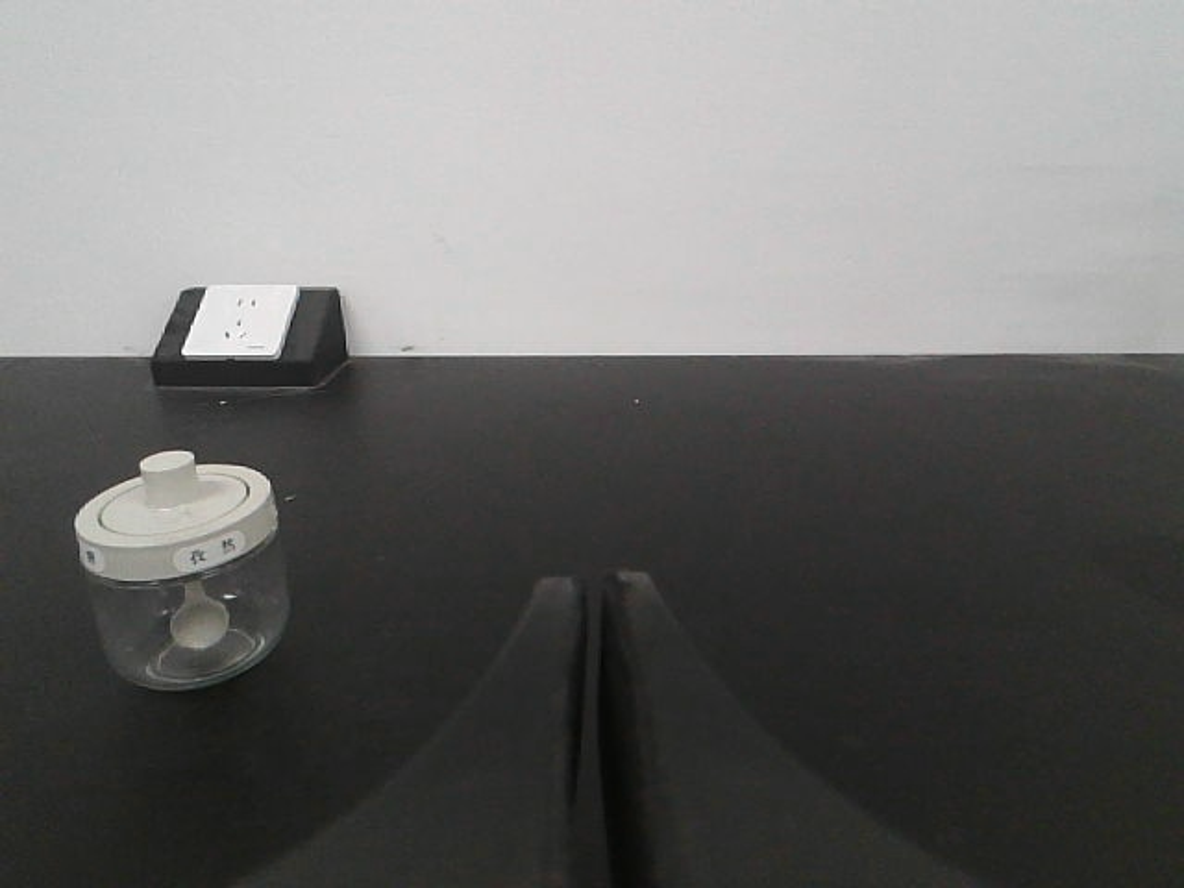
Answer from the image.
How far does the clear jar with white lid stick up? about 104 millimetres
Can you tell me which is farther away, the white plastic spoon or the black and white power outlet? the black and white power outlet
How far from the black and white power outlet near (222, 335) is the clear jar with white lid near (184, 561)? about 483 millimetres
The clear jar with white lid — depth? about 376 millimetres
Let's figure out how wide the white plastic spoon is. about 21 millimetres
